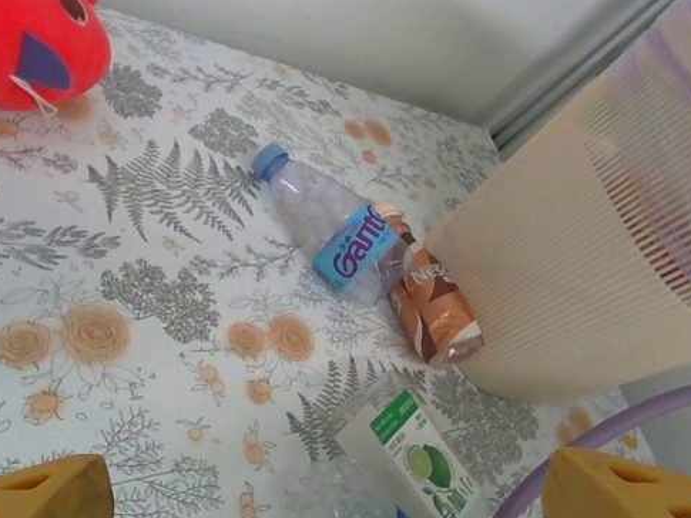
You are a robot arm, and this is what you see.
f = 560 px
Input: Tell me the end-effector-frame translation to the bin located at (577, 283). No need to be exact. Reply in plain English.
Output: The gripper should go 20 cm right, 12 cm down and 32 cm forward.
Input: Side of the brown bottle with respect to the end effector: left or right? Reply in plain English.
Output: My answer: right.
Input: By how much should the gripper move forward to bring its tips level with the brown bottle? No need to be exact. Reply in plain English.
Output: 35 cm more.
